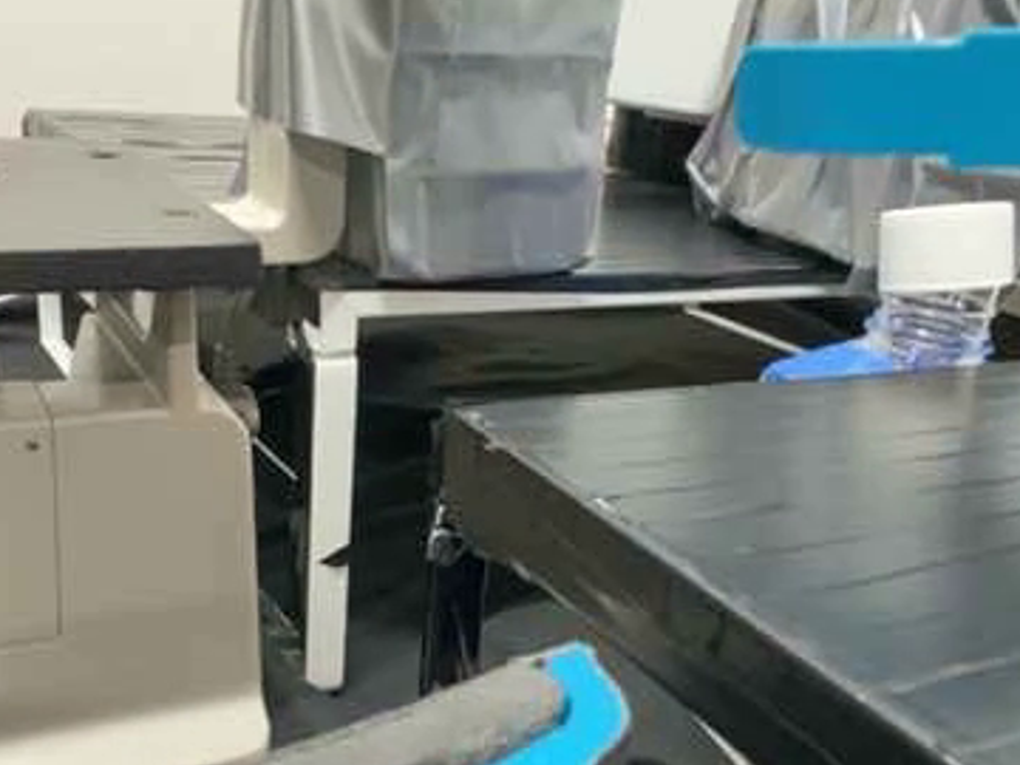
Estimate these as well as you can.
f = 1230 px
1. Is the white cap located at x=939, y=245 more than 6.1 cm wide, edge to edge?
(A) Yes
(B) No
B
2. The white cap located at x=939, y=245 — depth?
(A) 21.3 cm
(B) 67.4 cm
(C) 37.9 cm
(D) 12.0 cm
C
